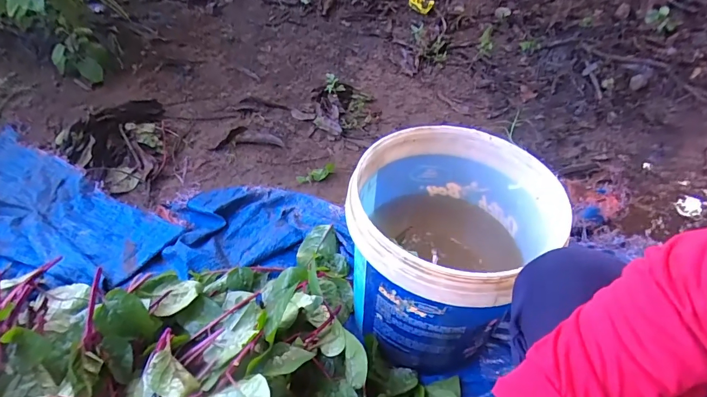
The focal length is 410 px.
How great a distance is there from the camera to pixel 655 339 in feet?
0.987

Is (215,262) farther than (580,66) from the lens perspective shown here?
No

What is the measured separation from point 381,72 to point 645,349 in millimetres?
1230

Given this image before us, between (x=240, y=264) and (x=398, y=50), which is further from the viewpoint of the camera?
(x=398, y=50)

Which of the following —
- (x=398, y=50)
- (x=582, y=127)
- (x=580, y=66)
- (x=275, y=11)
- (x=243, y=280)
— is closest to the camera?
(x=243, y=280)

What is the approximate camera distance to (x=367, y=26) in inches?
61.46

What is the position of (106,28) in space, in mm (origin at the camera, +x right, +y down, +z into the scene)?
(-830, -570, 1366)

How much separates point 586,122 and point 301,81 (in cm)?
88.7

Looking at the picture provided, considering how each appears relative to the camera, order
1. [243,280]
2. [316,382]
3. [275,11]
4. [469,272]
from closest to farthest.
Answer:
[469,272] < [316,382] < [243,280] < [275,11]

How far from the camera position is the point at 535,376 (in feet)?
1.060

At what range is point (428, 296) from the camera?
485 mm

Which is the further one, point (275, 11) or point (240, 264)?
point (275, 11)

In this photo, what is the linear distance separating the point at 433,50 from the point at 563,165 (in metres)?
0.613

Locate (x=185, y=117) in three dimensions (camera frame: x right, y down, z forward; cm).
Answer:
(-48.2, -23.3, 117.0)

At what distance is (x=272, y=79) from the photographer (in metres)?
1.352

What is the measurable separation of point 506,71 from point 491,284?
112.1 centimetres

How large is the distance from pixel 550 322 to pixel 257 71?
48.33 inches

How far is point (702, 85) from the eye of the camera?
1.290m

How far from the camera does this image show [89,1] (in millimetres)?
1464

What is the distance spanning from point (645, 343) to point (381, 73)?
4.007ft

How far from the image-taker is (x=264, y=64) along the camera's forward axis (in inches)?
55.73

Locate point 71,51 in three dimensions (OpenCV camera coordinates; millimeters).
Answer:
(-841, -439, 1213)

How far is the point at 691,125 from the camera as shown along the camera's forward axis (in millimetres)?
1209
